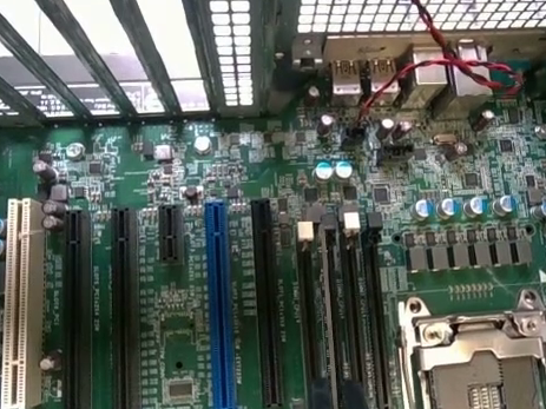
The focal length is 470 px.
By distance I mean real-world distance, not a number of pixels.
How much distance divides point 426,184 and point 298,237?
73mm

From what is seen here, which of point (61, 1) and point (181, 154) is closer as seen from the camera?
point (61, 1)

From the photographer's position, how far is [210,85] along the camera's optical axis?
0.194m

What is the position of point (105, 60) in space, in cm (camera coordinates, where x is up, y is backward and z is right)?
(5.2, -17.3, -6.1)

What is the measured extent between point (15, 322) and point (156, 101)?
0.108 m

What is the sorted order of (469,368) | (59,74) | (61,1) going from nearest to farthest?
(61,1) → (59,74) → (469,368)

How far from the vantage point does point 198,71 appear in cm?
18.3

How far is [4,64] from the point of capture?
0.561 feet

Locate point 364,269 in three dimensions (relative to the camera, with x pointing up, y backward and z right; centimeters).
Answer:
(-3.0, -20.9, 4.2)

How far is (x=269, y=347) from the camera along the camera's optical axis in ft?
0.642

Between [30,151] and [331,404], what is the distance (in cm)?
18.0

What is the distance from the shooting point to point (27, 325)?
19.0cm

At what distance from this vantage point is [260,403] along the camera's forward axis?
0.198 m

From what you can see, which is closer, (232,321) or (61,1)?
(61,1)

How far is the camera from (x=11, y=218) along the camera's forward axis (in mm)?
198

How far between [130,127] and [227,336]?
107 mm

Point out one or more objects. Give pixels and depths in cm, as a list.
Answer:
- ram [333, 318]: 20.3 cm
- open processor socket [486, 389]: 20.0 cm
- green motherboard [170, 318]: 20.6 cm

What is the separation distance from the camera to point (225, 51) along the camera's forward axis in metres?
0.167
